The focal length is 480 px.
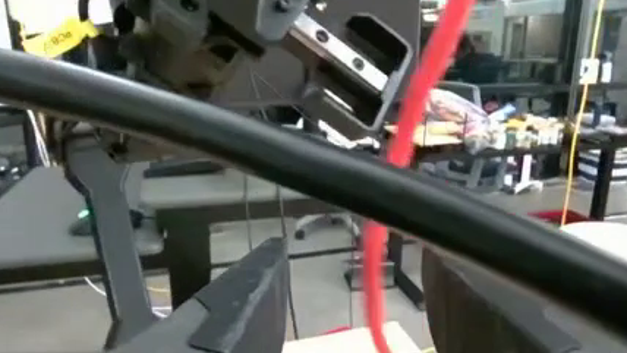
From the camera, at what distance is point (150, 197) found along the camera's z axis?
811mm

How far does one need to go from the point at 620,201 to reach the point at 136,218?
156.32 inches

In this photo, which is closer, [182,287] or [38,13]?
[182,287]

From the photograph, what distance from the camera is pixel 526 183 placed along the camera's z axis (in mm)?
3946

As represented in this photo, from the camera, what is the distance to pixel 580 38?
3920mm

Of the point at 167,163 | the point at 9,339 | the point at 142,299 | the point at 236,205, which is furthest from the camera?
the point at 9,339

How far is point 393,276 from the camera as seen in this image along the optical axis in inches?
101.19

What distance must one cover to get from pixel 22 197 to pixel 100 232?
64.1 cm

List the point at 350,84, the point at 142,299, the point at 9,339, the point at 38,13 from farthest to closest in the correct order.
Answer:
the point at 38,13, the point at 9,339, the point at 142,299, the point at 350,84

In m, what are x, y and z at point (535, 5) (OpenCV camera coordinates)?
(1.853, -1.431, 3.919)

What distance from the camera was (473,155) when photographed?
217.7 centimetres

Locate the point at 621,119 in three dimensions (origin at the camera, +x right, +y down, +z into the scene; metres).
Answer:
(1.759, -0.326, 2.674)

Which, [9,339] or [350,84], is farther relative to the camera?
[9,339]

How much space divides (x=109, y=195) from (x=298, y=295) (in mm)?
2038

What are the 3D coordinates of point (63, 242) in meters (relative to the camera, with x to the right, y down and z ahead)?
(-0.432, 0.114, 0.814)

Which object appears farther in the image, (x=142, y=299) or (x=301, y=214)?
(x=301, y=214)

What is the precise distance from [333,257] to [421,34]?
1.977 metres

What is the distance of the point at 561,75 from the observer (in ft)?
13.261

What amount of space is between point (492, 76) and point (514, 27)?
1.448 feet

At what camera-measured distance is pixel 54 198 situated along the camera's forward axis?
101.7cm

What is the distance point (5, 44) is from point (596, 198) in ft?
11.921

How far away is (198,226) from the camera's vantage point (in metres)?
0.825

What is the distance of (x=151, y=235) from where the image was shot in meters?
0.840
